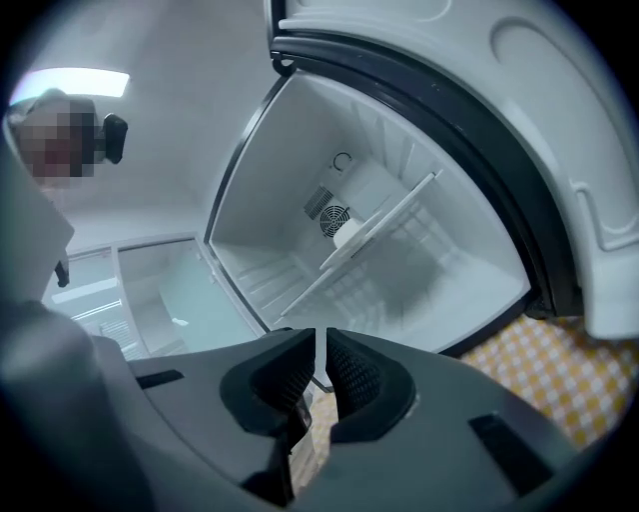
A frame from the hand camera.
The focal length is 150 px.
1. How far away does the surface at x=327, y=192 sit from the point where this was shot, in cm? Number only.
37.7
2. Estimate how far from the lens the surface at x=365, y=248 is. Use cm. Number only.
37.2
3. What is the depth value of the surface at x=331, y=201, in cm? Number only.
37.7
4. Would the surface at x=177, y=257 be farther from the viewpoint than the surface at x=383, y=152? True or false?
true
